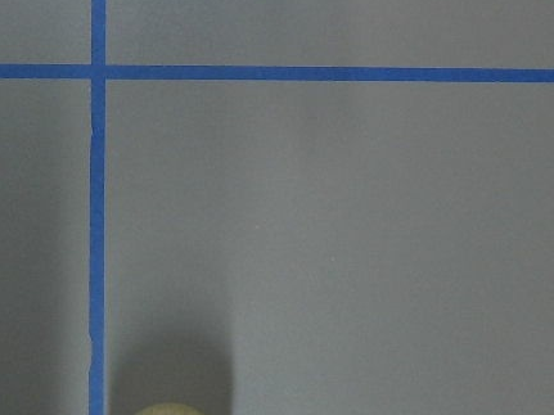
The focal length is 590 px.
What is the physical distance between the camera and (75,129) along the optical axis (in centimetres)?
40.0

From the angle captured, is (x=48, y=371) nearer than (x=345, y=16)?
Yes

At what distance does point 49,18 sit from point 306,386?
12.33 inches

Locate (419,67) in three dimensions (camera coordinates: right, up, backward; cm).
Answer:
(10.3, 10.2, -43.9)

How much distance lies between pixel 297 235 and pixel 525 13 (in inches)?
9.34

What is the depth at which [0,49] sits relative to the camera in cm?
39.3

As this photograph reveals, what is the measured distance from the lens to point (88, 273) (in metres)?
0.400

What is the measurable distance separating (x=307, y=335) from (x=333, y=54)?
0.660 ft

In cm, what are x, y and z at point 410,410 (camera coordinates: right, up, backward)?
(9.4, -14.3, -43.4)

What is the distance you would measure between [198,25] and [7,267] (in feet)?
0.704

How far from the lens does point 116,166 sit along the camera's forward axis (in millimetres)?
404

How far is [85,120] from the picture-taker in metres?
0.401

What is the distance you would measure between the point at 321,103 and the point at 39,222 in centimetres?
21.5

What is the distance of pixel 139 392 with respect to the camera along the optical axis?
40.4cm

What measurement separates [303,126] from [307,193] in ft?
0.157

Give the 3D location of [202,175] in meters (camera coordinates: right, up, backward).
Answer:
(-0.052, 0.023, -0.413)

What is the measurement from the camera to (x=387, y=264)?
1.421 feet

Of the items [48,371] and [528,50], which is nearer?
[48,371]

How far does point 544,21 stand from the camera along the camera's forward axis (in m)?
0.455

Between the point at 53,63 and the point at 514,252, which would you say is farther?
the point at 514,252

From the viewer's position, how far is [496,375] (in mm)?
444
